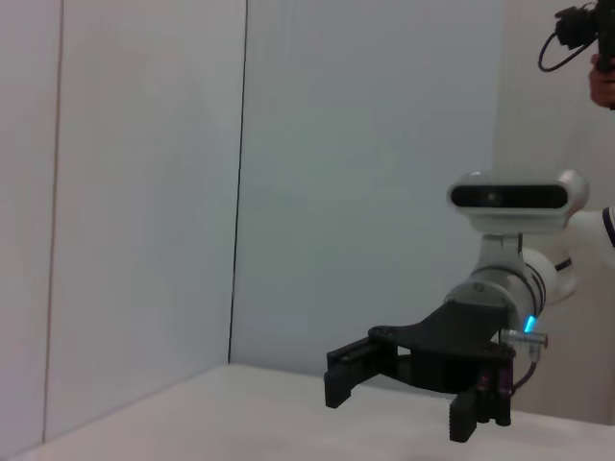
[request] Does the surface at <173, 164> appear deeper in the image than the surface at <81, 100>? Yes or no?
[reply] yes
[request] Determine the distance from the surface at <318, 439> to the surface at <127, 310>. Use millimetres. Tell me briefly.
[reply] Around 266 mm, point to point.
[request] the depth at the surface at <299, 36>? Use millimetres. Tell me briefly.
[reply] It's 892 mm away.
